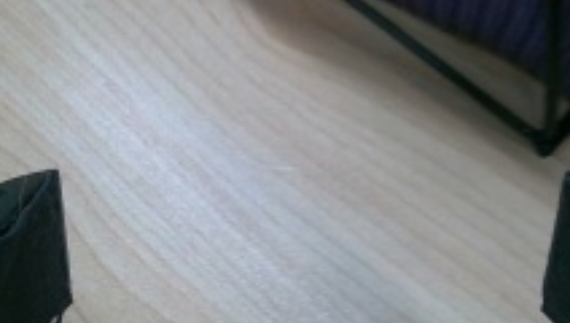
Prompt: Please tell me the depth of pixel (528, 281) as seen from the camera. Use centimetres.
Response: ~15.5 cm.

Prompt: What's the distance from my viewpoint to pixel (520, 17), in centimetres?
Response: ~15.9 cm.

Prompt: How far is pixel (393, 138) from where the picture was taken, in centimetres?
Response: ~17.2 cm.

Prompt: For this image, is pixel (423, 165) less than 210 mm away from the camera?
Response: Yes.

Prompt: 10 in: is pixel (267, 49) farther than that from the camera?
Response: No.

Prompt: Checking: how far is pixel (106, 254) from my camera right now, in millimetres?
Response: ~155 mm.

